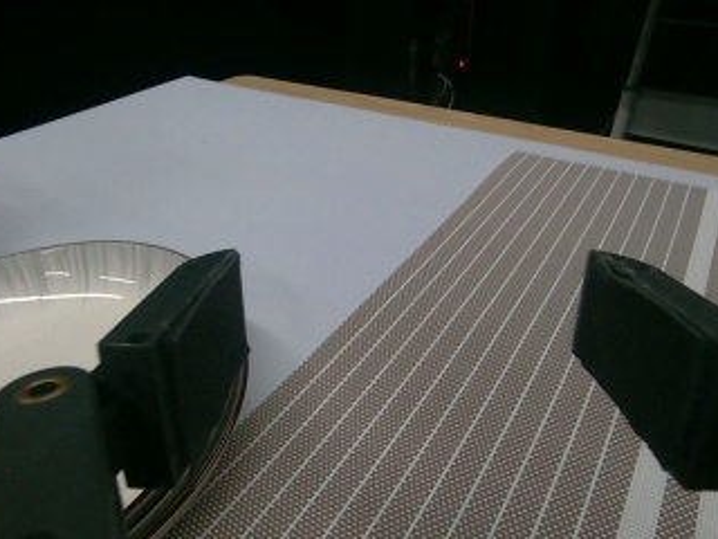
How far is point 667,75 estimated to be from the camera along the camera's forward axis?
1.408 metres

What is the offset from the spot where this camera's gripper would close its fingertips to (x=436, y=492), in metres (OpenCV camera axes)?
(0.018, 0.080, 0.076)

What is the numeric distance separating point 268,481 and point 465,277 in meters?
0.161

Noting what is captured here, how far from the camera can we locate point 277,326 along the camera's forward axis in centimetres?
27.1

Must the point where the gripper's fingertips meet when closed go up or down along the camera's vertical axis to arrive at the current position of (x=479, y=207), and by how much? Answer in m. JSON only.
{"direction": "up", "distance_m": 0.052}

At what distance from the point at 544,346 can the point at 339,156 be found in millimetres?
274

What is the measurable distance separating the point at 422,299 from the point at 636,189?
0.681ft

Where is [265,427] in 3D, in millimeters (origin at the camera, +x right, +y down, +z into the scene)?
(-41, 71, 218)

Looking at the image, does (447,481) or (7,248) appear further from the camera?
(7,248)

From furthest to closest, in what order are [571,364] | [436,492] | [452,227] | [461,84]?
[461,84] > [452,227] > [571,364] > [436,492]

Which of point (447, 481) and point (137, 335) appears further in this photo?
point (447, 481)

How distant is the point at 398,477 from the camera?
0.195 m

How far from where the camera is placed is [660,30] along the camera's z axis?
137.1cm

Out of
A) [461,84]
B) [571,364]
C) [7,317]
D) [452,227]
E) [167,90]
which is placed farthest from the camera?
[461,84]

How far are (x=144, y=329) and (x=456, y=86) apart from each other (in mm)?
2031

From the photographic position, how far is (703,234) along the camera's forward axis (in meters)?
0.311

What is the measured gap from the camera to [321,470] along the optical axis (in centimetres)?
20.0

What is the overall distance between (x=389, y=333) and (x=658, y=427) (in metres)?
0.189

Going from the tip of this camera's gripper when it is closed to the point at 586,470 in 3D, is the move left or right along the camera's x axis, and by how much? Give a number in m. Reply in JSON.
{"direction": "right", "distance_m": 0.079}

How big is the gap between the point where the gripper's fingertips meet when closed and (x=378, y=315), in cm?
16.1

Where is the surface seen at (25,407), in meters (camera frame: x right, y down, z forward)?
(-0.042, 0.017, 0.062)

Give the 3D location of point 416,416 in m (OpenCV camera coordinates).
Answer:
(0.026, 0.066, 0.217)

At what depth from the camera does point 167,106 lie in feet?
1.916

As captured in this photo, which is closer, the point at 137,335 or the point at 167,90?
the point at 137,335

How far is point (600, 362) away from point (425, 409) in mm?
139

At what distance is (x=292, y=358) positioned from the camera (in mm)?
251

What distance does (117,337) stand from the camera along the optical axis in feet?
0.226
